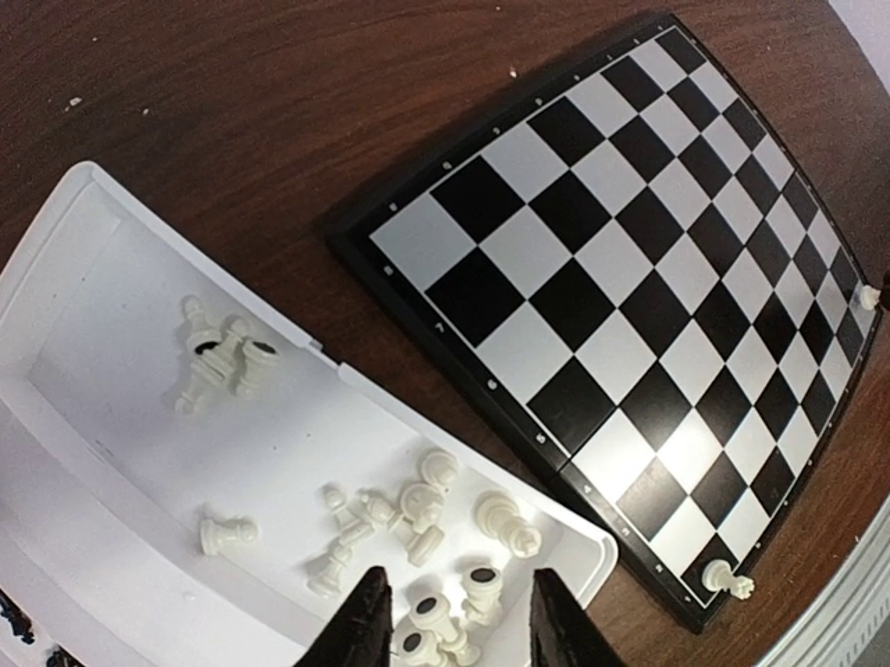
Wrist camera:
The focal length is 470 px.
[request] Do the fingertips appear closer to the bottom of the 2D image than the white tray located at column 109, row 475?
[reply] yes
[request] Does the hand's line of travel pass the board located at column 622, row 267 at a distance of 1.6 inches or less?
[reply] no
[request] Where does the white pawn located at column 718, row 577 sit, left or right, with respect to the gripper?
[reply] right
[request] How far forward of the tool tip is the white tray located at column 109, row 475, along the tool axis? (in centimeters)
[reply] 5.8 centimeters
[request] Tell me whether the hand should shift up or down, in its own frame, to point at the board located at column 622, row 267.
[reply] up
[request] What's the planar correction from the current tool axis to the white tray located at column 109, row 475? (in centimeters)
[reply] 15.3 centimeters to the left; 3.0 centimeters down
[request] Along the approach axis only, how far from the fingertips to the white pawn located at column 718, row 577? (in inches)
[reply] 2.7 inches
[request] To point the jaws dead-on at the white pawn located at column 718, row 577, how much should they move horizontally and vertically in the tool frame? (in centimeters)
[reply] 13.3 centimeters to the right; 10.3 centimeters down
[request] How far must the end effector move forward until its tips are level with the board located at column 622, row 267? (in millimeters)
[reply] 145 millimeters
